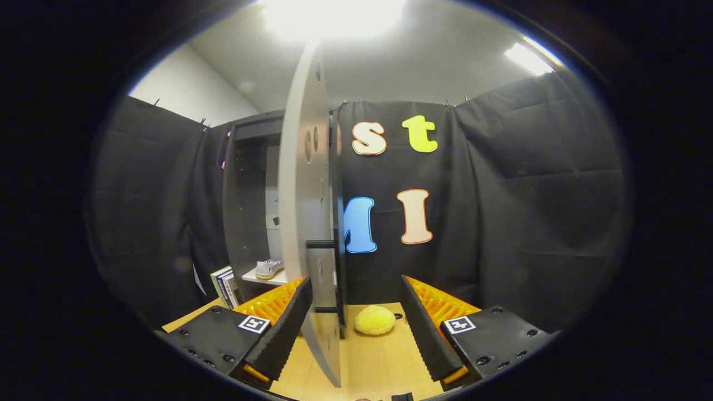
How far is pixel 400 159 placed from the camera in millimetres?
908

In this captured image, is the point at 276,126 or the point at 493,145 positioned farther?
the point at 493,145

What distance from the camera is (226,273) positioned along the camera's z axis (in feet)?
1.996

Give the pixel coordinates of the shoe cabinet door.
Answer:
[306, 211]

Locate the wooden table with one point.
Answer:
(378, 362)

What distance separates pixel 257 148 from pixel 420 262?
0.989 meters

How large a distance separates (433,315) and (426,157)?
95.4 centimetres

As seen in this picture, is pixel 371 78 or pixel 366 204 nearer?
pixel 366 204

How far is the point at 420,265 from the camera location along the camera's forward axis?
86.7 cm

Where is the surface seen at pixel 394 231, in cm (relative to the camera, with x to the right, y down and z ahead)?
(16.2, 13.4, 88.4)

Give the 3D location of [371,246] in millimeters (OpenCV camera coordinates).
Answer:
(52, 218, 879)

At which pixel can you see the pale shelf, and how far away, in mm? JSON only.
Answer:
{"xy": [251, 275], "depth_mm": 520}

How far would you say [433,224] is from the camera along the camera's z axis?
2.889 feet

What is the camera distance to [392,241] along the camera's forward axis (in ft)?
2.892

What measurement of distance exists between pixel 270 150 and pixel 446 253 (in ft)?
3.484

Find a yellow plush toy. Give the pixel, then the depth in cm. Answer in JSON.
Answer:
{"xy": [375, 320], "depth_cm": 58.4}

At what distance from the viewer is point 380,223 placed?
889 mm

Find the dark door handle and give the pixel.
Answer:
(341, 276)

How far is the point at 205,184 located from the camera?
2.508 feet

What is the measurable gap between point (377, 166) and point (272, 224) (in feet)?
2.003

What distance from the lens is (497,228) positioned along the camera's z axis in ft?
2.424
